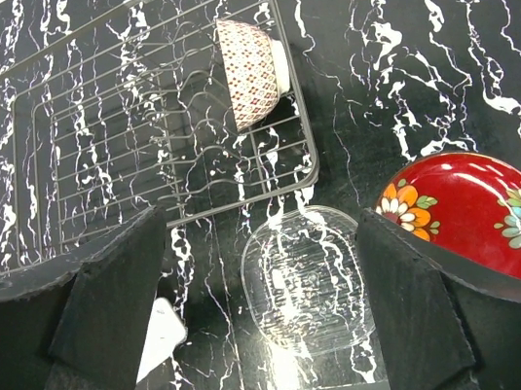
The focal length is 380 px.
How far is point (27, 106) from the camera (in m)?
0.625
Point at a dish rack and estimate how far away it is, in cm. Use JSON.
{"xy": [132, 139], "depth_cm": 53.2}
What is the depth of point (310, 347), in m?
0.398
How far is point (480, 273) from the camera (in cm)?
8.3
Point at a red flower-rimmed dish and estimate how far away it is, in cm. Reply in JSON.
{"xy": [477, 213], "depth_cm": 36.0}
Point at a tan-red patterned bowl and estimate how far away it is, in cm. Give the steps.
Position in the image: (250, 74)
Edge pixels: (246, 23), (266, 115)
Apparent size = √((266 - 246)² + (115 - 23)²) = 94 px
Physical size ≈ 9.1 cm
Depth = focal length × physical size / apparent size = 380 × 9.1 / 94 = 36.8 cm
